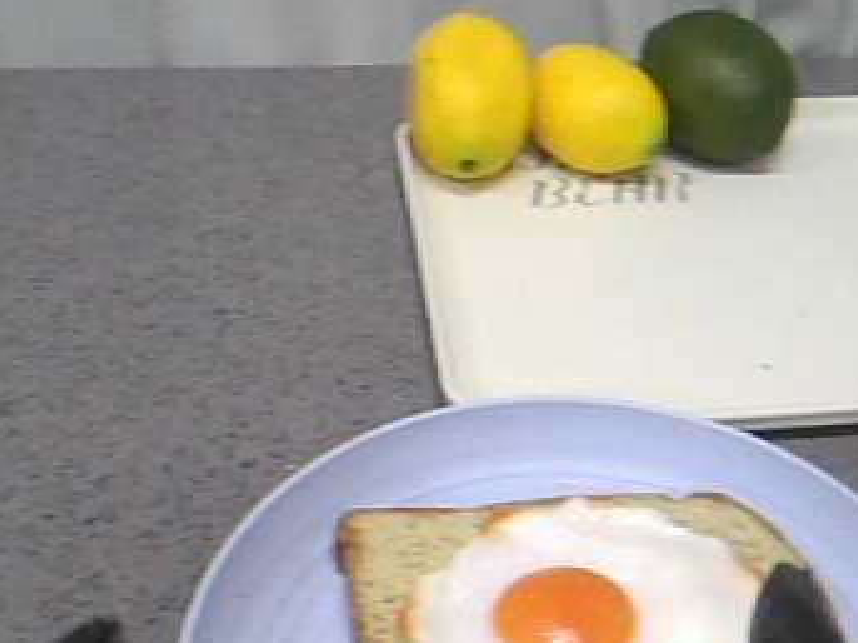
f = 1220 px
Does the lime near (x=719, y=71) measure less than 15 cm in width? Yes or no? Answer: Yes.
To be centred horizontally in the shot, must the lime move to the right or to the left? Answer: Left.
